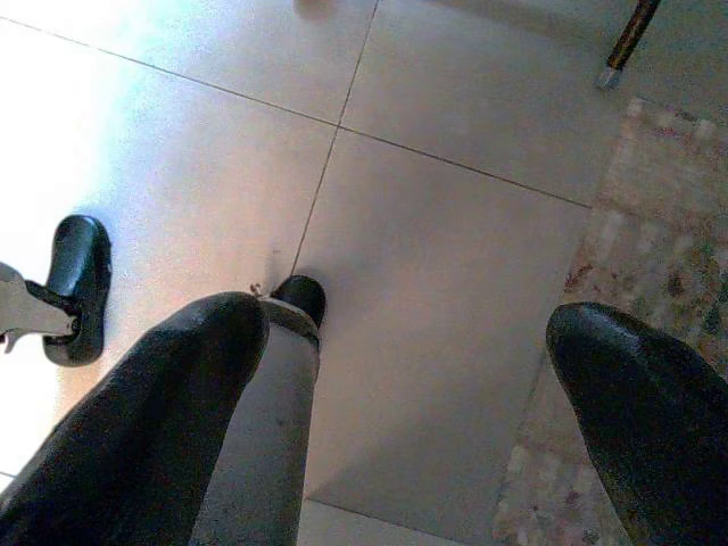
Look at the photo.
Q1. Work out how far the spot at pixel (x=109, y=389) is from the camera's viewpoint. Report lengths in centimeters. Reply in plain English.
A1. I'd estimate 6.5 cm.

Q2. Work out how far the spot at pixel (x=38, y=180) is from the camera's viewpoint. Report lengths in centimeters. Reply in plain English.
A2. I'd estimate 57.6 cm.

Q3. Work out how far the spot at pixel (x=327, y=170) is from the camera's viewpoint. Report lengths in centimeters. Reply in plain English.
A3. I'd estimate 58.3 cm.

